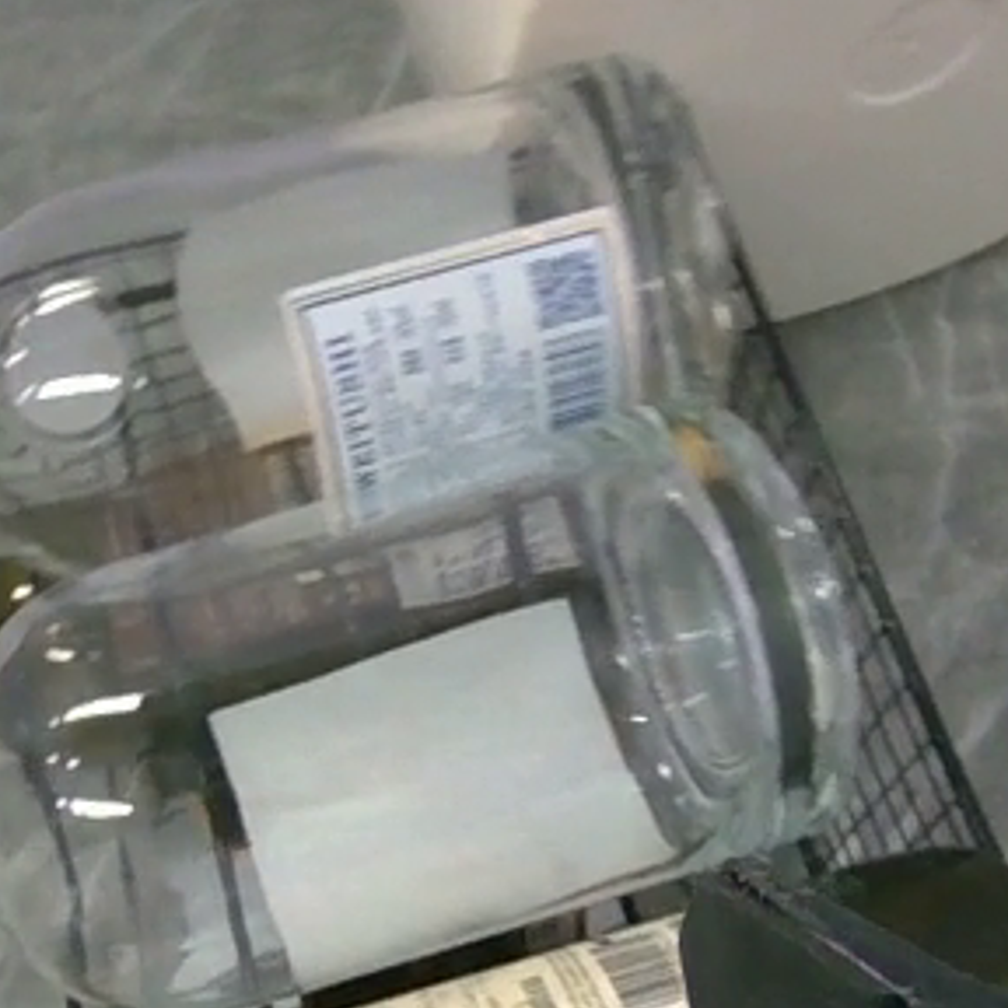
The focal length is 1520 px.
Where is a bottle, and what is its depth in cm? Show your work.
Pixel: (323, 306)
Opposite edges: (86, 189), (170, 540)
Apparent span = √((170 − 86)² + (540 − 189)²) = 361 px
Actual span ≈ 7.4 cm
Distance from the camera = focal length × actual span ÷ apparent span = 1520 × 7.4 ÷ 361 = 31.2 cm
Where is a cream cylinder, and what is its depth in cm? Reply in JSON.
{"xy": [929, 33], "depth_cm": 37.6}
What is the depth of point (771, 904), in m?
0.125
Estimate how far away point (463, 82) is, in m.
0.375
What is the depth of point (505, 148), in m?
0.305
